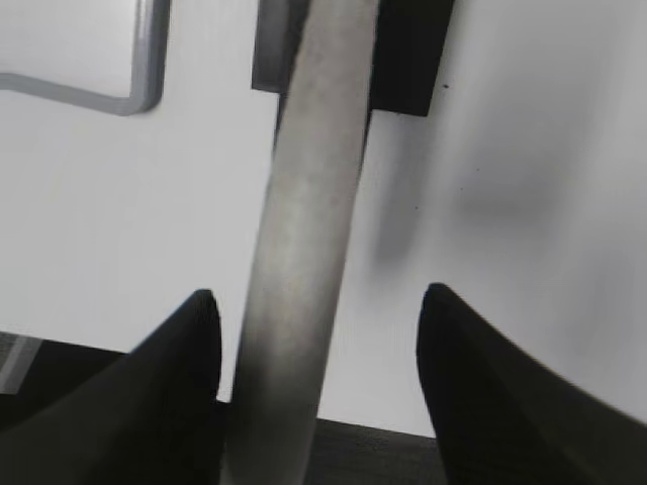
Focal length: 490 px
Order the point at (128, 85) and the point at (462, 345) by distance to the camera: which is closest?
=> The point at (462, 345) sits closer.
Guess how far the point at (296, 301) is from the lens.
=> It's about 4 inches away.
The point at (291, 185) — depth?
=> Roughly 3 inches.
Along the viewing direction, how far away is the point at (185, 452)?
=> About 4 inches.
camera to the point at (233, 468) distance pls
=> Its depth is about 4 inches.
